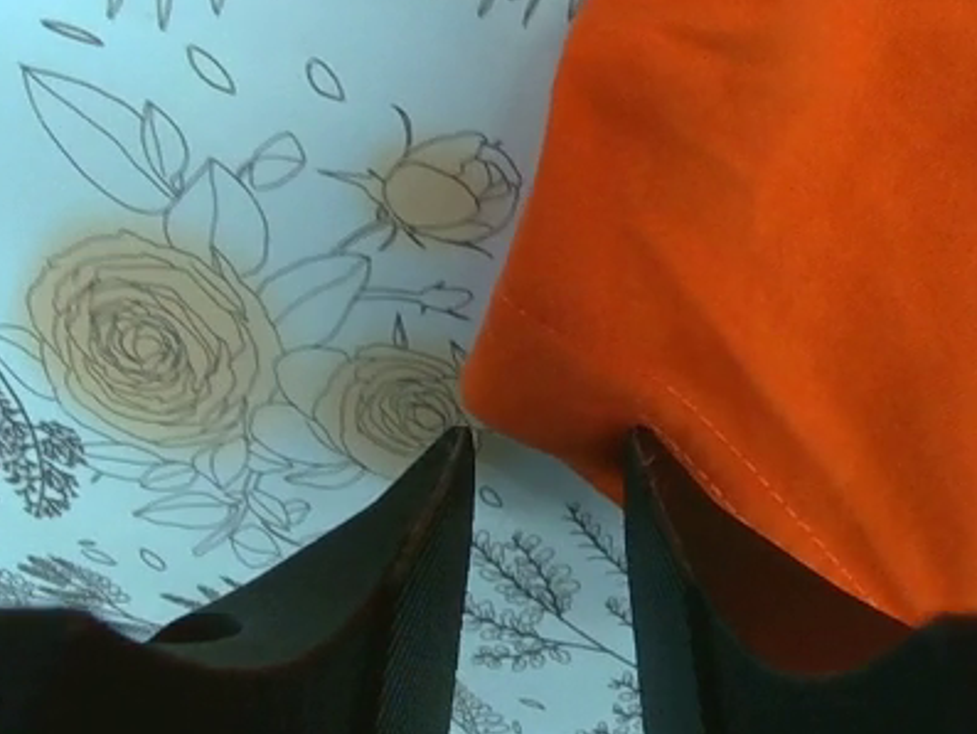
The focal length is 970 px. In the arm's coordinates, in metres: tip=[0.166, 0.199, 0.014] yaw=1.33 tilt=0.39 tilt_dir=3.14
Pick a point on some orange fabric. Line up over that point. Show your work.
Orange fabric: pixel (938, 190)
Going straight down, the gripper lands at: (545, 449)
Error right in the image ≈ 0.051 m
Error up in the image ≈ 0.044 m
Image right, in the arm's axes = (cos(yaw), sin(yaw)) = (cos(1.33), sin(1.33)) = (0.238, 0.971)
Image up, in the arm's axes = (-sin(yaw), cos(yaw)) = (-0.971, 0.238)
Move = error right · image right + error up · image up = 0.051 · (0.238, 0.971) + 0.044 · (-0.971, 0.238) = (-0.031, 0.060) m
Target = tip + move = (0.166, 0.199) + (-0.031, 0.060) = (0.135, 0.259) m
Distance to move = √((-0.031)² + 0.060²) = 0.068 m
Lined up to begin with (within 0.02 m)? 0.068 ≥ 0.02, so no
